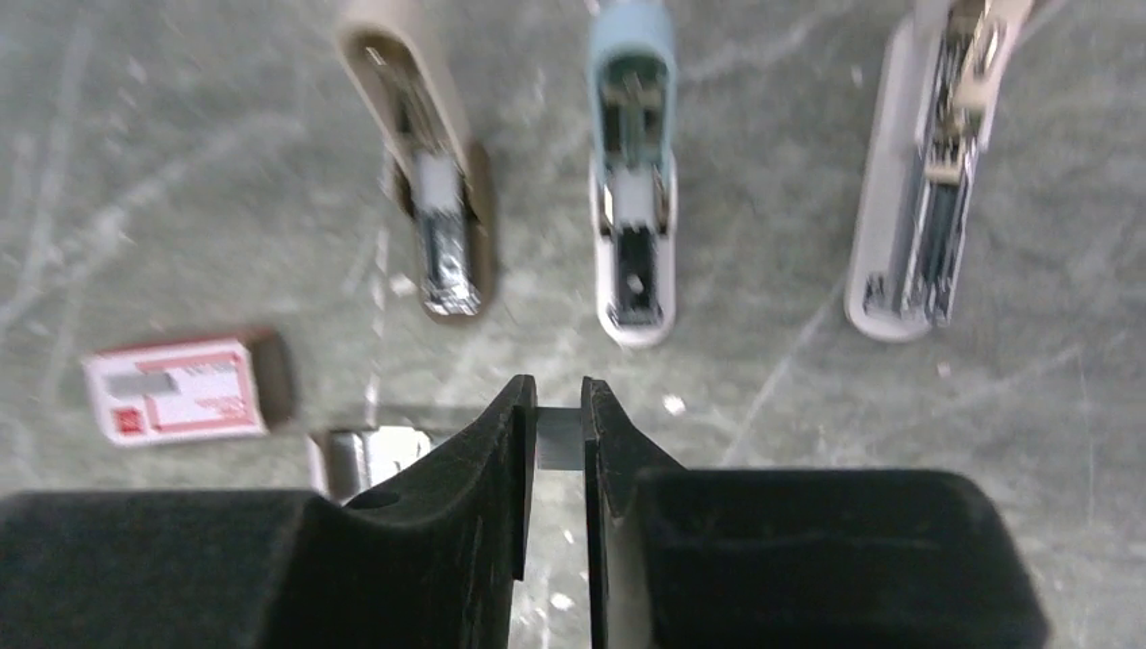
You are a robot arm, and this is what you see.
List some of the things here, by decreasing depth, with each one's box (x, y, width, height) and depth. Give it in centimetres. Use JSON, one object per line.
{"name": "red and white box", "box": [82, 327, 211, 119], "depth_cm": 21.8}
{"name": "blue and white stapler", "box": [587, 0, 90, 347], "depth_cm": 14.5}

